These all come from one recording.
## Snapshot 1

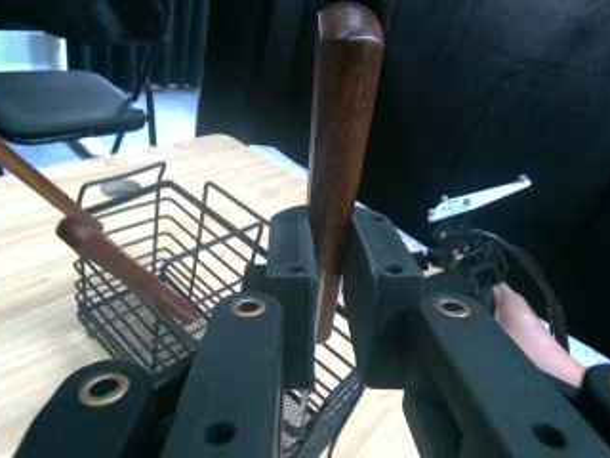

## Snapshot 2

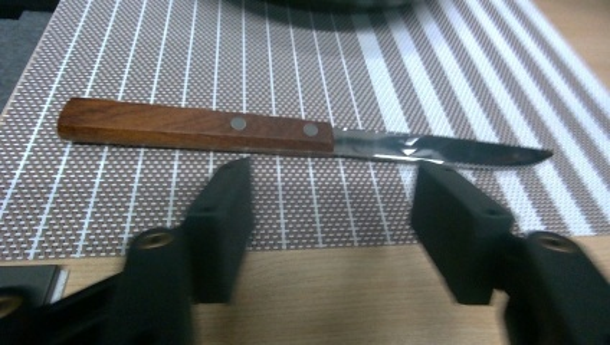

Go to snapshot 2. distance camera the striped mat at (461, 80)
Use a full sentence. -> The depth of the striped mat at (461, 80) is 0.170 m.
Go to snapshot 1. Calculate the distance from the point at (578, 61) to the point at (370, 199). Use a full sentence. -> The 3D distance between the point at (578, 61) and the point at (370, 199) comes to 0.681 m.
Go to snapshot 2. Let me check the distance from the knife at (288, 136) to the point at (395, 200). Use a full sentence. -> The knife at (288, 136) and the point at (395, 200) sit about 0.049 m from each other.
